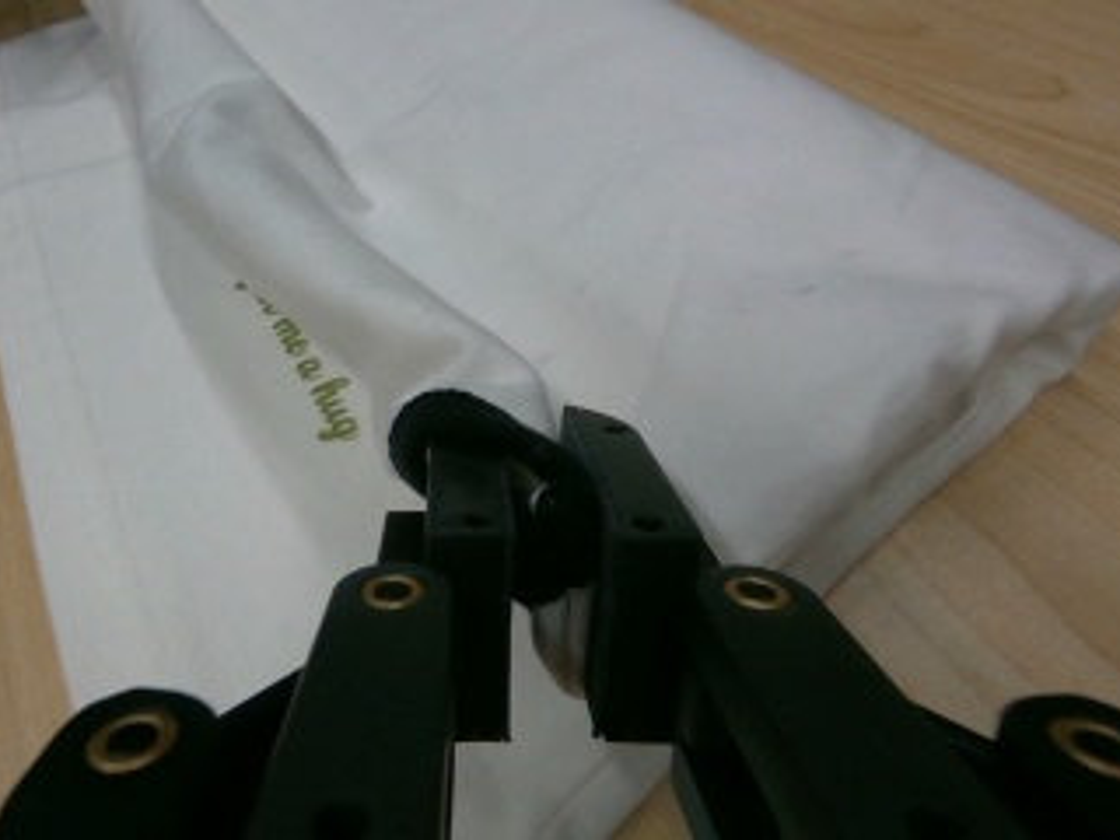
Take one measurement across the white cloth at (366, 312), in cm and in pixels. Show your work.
Real span ≈ 23.6 cm
Edges: (8, 384), (1007, 185)
Span in the image = √((1007 − 8)² + (384 − 185)²) = 1019 px
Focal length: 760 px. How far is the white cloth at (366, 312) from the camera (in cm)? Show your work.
Depth = focal length × real span ÷ span in the image = 760 × 23.6 ÷ 1019 = 17.6 cm
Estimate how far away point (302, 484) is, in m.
0.16
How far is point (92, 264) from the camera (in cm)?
22.2
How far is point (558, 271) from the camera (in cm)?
16.6
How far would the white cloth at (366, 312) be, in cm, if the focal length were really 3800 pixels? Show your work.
Depth = focal length × real span ÷ span in the image = 3800 × 23.6 ÷ 1019 = 88.0 cm
